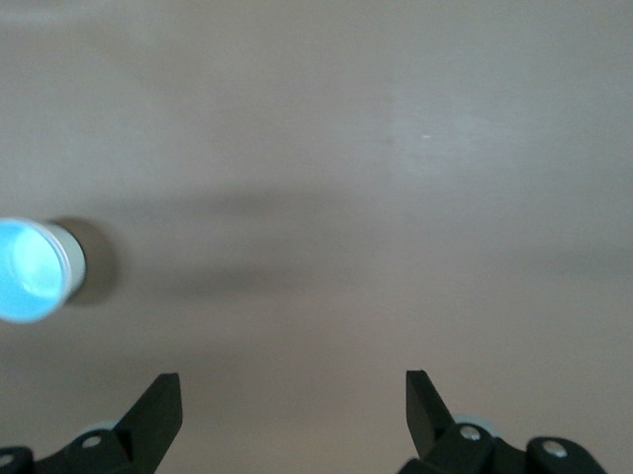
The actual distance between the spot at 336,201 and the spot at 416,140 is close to 11.7 centimeters.
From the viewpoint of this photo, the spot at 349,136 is 44.9 centimeters away.
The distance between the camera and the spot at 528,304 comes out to 47.4 centimeters.
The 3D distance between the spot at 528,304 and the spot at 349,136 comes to 30.4 centimeters.
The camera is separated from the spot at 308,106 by 44.5 centimeters.
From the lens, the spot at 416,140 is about 44.4 centimeters away.
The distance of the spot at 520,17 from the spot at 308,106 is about 25.1 centimeters.
